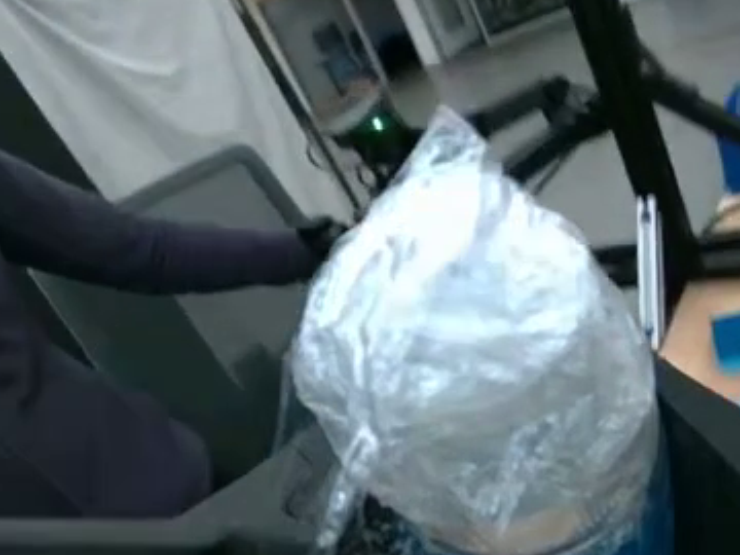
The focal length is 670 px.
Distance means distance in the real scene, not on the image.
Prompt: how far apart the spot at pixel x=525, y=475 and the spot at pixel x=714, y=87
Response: about 337.0 centimetres

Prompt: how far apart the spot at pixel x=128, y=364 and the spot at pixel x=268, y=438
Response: about 30.6 centimetres

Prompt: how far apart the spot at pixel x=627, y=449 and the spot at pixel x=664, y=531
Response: about 1.9 centimetres

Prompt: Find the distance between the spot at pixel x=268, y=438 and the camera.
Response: about 138.3 centimetres

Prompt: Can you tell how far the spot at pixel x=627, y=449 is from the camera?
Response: about 6.9 centimetres

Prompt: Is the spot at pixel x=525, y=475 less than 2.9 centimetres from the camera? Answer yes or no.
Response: no

